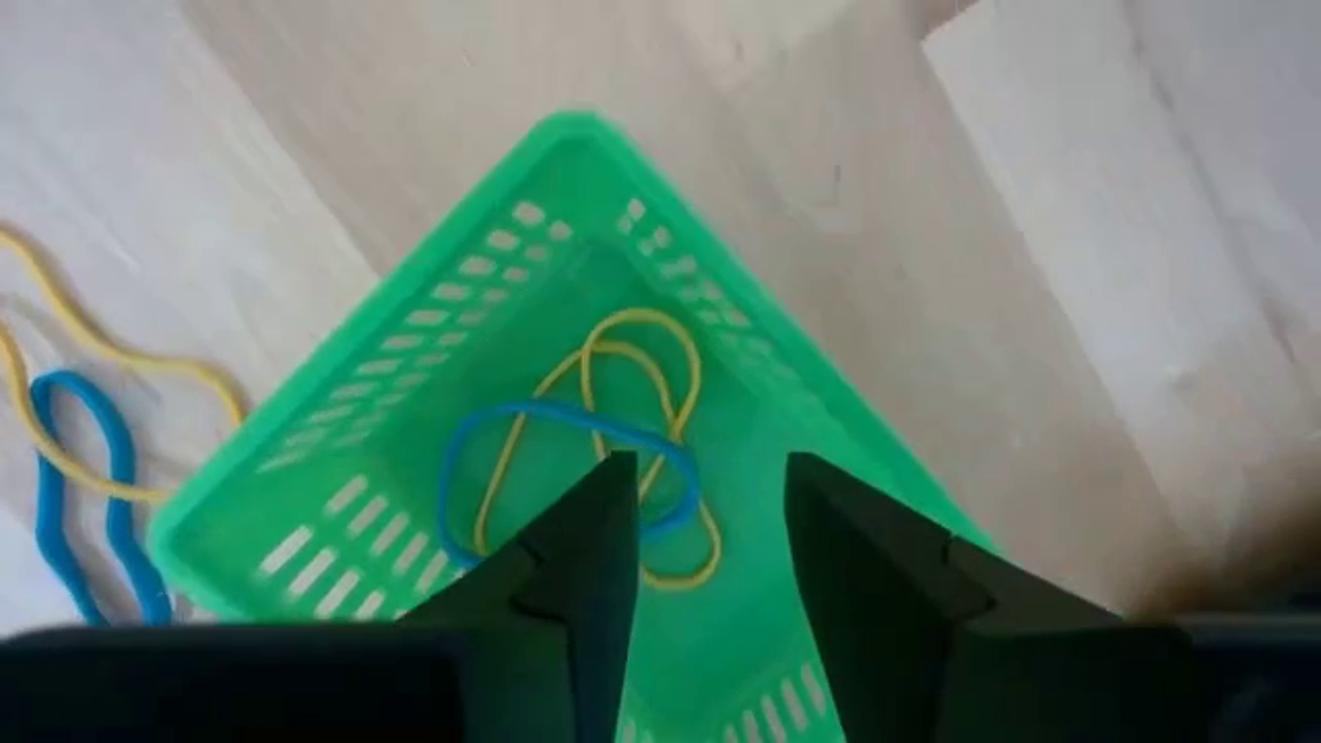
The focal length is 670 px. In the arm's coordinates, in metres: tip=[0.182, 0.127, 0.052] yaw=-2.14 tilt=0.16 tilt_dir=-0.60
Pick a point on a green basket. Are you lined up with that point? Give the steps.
Green basket: at (372, 514)
Going straight down, the gripper lands at: (697, 396)
Error right in the picture ≈ -0.078 m
Error up in the picture ≈ -0.026 m
Picture right, in the arm's axes = (cos(yaw), sin(yaw)) = (cos(-2.14), sin(-2.14)) = (-0.539, -0.842)
Picture up, in the arm's axes = (-sin(yaw), cos(yaw)) = (0.842, -0.539)
Move = error right * picture right + error up * picture up = -0.078 * (-0.539, -0.842) + (-0.026) * (0.842, -0.539) = (0.020, 0.080) m
Goal = tip + move = (0.182, 0.127) + (0.020, 0.080) = (0.202, 0.207) m
Distance to move = sqrt(0.020^2 + 0.080^2) = 0.082 m
Lined up (within 0.02 m)? 0.082 >= 0.02, so no
